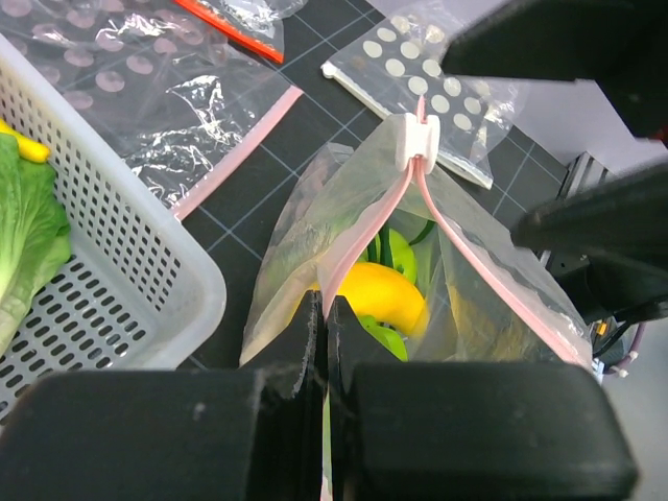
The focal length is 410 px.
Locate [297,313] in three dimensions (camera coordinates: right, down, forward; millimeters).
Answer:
(-11, 17, 118)

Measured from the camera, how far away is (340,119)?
506 mm

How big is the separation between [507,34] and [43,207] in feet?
1.02

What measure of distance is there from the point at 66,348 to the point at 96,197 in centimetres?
11.5

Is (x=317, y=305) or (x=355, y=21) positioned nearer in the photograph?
(x=317, y=305)

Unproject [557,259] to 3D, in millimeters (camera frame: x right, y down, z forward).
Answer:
(286, 8, 522)

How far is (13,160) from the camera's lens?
0.27 meters

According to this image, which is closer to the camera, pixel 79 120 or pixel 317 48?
pixel 79 120

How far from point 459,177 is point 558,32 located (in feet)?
1.27

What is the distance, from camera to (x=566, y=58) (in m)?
0.17

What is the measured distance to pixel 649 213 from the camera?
0.353ft

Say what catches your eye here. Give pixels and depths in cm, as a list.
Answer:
- zipper strip (326,314): 11.9 cm
- basket wall (126,262): 31.5 cm
- white slider (420,139): 10.9 cm

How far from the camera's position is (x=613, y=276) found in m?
0.41

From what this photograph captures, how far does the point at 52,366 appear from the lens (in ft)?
0.97

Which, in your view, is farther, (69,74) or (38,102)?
(69,74)

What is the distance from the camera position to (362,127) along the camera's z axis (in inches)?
20.21

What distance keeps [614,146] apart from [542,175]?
14.7cm

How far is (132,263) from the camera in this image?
0.31 metres
